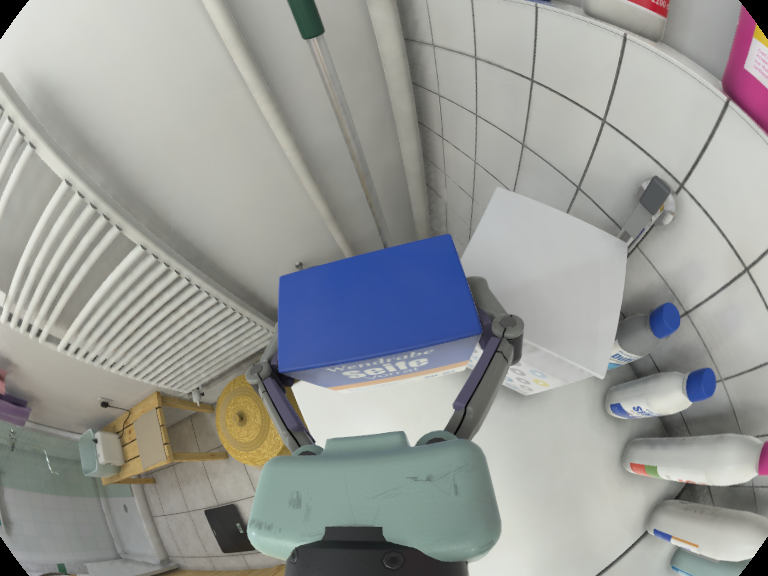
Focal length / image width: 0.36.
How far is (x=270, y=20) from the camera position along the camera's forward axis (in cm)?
29.4

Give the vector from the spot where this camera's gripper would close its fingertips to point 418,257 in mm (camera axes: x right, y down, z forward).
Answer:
(16, -26, -20)

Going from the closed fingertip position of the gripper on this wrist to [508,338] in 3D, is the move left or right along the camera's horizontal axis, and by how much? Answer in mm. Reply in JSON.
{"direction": "right", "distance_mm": 44}

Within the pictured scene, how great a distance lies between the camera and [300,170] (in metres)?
0.544

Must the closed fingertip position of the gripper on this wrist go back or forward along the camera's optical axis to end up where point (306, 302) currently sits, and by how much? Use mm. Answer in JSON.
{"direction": "back", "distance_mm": 19}

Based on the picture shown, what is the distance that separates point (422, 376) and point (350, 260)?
7.9cm

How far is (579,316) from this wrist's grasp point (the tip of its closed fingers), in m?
0.170

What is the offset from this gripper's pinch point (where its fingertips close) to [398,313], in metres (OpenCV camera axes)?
(0.008, -0.004, -0.029)

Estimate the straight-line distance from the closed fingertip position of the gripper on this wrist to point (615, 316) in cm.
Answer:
20.4

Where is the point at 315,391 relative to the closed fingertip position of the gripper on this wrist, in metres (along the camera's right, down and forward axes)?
(-0.109, 0.155, 0.290)

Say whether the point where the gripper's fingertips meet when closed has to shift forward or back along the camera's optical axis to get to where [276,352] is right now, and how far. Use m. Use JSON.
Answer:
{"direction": "back", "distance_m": 0.019}

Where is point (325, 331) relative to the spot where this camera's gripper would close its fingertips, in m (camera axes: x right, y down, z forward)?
(-0.020, 0.003, -0.026)

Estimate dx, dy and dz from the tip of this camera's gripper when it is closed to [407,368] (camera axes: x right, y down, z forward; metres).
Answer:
(0.013, 0.023, -0.008)

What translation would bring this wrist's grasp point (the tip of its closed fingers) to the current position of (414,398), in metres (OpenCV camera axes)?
(0.048, 0.150, 0.257)

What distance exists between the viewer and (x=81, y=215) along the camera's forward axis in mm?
271

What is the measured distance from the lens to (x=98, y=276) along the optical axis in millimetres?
452

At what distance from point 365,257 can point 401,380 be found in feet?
0.251

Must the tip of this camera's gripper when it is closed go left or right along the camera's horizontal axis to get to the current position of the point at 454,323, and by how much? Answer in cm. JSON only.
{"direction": "right", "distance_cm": 2.7}

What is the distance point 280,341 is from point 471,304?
7.5cm

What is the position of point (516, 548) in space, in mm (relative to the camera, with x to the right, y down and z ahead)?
(196, 385, 242)
